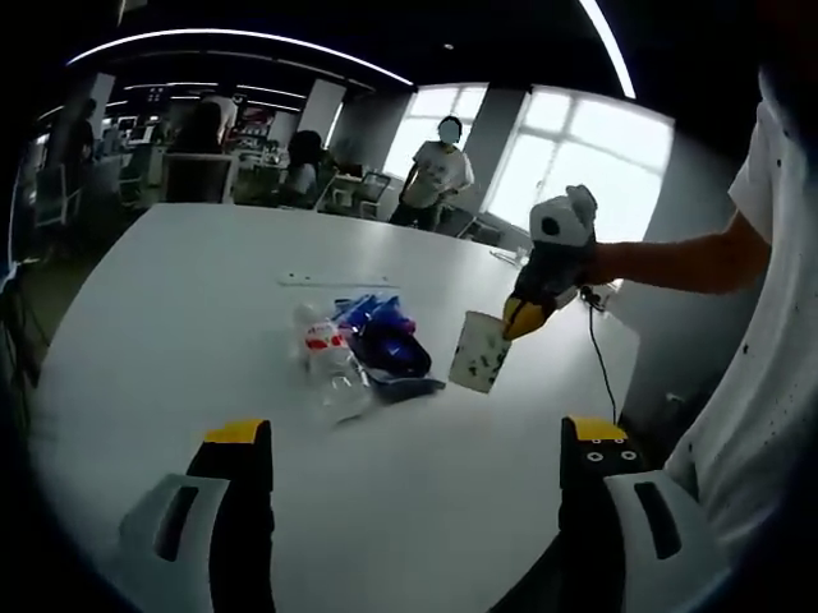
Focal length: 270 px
the paper cup at (x=481, y=351) span (millimeters)	83
